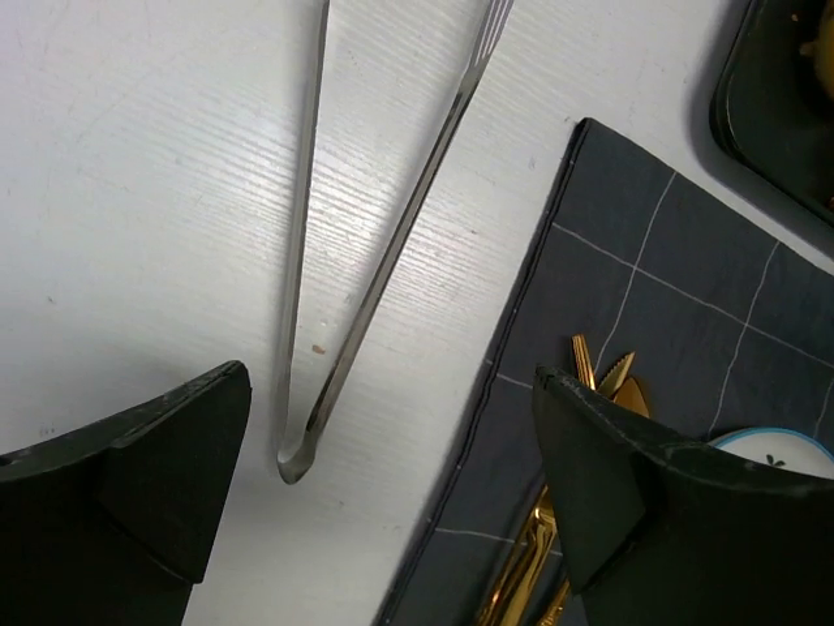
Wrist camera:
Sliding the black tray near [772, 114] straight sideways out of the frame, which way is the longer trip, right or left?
Left.

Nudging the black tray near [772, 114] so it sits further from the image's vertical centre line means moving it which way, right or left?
Right.

